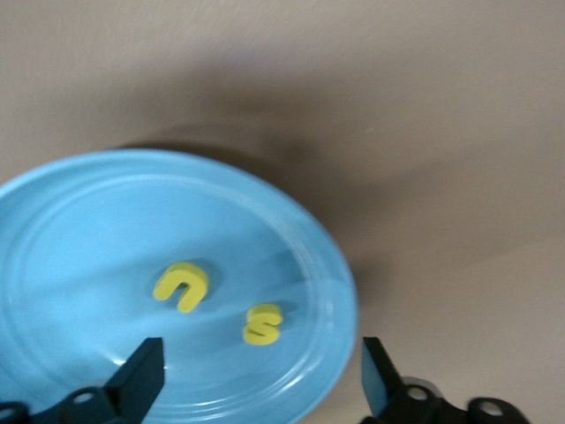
Input: How does the arm need to move the fingertips, in the gripper frame, to reach the yellow arch letter seen at x=196, y=279?
1. right by 3.6 cm, then down by 2.8 cm, then forward by 1.6 cm
2. left by 3.6 cm, then up by 2.8 cm, then forward by 1.6 cm
3. right by 3.6 cm, then up by 2.8 cm, then forward by 1.6 cm
4. left by 3.6 cm, then down by 2.8 cm, then forward by 1.6 cm
Output: 2
Input: fingertips—the blue plate seen at x=71, y=230 distance?
1. 5.5 cm
2. 21.2 cm
3. 10.8 cm
Output: 3
